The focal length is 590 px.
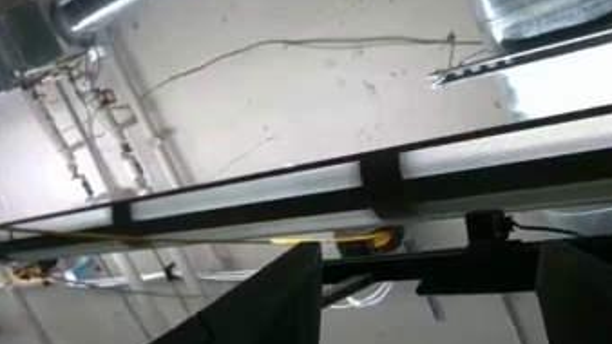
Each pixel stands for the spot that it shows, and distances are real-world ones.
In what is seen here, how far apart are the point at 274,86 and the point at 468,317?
342mm

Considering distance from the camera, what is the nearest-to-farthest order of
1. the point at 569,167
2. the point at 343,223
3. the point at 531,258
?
the point at 531,258 → the point at 569,167 → the point at 343,223

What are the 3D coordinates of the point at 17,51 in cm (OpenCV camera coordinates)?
(-28.4, -12.0, 61.9)

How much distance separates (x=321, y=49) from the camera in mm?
594

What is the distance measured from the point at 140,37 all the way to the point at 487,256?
1.559 feet

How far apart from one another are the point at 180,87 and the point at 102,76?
0.271 feet

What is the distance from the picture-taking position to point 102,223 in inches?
21.52

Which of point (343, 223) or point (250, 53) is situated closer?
point (343, 223)

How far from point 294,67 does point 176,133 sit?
0.565 ft

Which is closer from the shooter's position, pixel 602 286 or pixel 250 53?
pixel 602 286

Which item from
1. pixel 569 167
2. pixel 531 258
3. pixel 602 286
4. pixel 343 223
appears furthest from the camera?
pixel 343 223

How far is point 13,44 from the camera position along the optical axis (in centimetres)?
61.9

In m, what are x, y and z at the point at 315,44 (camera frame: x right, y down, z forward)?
(0.012, -0.129, 0.595)

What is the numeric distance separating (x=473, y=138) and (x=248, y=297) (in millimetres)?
421

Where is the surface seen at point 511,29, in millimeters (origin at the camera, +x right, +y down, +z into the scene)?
(169, -117, 463)

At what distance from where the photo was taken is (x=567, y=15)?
0.429 metres

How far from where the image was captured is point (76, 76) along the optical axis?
2.190 ft

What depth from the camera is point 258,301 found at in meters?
0.080

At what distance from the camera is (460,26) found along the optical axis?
526 millimetres

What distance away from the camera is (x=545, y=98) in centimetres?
47.6

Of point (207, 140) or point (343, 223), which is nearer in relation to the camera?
point (343, 223)

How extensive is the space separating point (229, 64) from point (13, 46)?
0.686 ft

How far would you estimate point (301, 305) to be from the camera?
8.6cm
